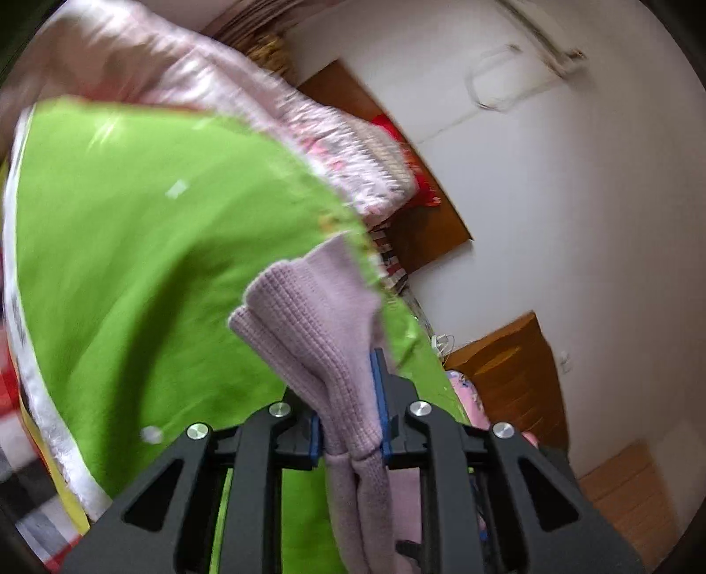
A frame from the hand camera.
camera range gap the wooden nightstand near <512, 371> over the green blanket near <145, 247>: 138.3 centimetres
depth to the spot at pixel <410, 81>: 128.5 centimetres
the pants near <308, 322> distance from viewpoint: 8.1 centimetres
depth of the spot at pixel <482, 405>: 155.3 centimetres
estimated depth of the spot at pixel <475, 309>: 159.3 centimetres
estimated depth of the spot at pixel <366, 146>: 109.5 centimetres
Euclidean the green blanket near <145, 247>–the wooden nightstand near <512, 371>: 187.4 centimetres
